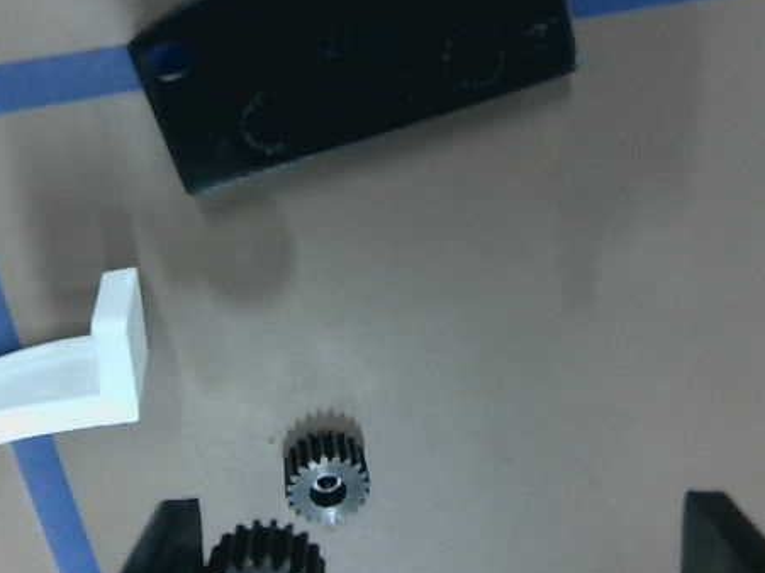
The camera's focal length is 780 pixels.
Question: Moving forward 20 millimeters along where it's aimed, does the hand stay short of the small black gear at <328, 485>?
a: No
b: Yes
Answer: b

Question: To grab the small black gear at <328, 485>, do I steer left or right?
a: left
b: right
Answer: a

